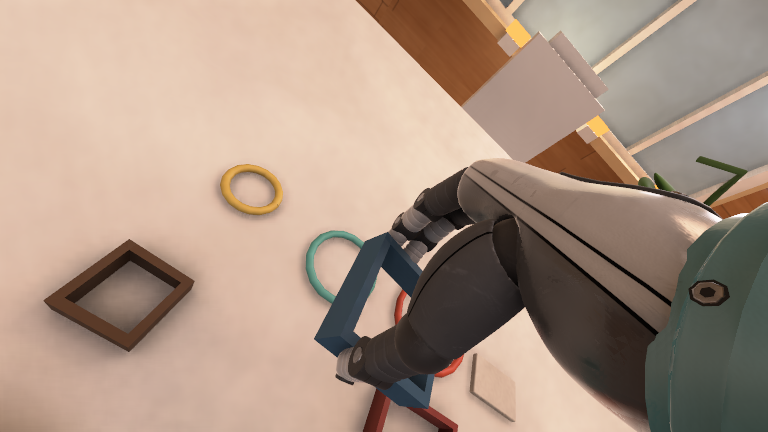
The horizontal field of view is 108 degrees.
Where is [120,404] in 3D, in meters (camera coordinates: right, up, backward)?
(-0.171, -0.122, -0.183)

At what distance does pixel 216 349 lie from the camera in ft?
0.738

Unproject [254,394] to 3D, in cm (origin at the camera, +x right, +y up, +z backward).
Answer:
(-10.3, -14.3, -22.6)

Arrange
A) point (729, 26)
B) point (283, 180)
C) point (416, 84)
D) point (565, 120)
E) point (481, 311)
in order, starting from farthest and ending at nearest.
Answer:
1. point (729, 26)
2. point (565, 120)
3. point (416, 84)
4. point (283, 180)
5. point (481, 311)

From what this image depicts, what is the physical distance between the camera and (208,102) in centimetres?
33.0

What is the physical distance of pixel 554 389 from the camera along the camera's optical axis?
0.453 metres

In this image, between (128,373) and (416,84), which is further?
(416,84)

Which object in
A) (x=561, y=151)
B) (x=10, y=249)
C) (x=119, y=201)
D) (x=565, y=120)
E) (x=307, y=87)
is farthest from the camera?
(x=561, y=151)

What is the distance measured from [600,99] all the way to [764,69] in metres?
0.683

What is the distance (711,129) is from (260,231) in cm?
254.2

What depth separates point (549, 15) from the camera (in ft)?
5.203

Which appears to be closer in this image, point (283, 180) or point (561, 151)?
point (283, 180)

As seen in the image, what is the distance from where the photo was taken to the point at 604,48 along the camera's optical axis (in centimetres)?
159.9

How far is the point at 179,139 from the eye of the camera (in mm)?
289

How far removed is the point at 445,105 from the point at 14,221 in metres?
0.766

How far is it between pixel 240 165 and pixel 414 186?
281mm

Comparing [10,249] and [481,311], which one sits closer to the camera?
[481,311]

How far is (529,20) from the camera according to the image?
64.05 inches

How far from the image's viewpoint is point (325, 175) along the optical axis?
38.3cm

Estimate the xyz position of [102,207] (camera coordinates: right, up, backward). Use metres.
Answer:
(-0.225, 0.007, -0.226)

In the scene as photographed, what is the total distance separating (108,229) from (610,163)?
2.294 metres

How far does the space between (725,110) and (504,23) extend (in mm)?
1344

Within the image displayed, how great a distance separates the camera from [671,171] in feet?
6.160
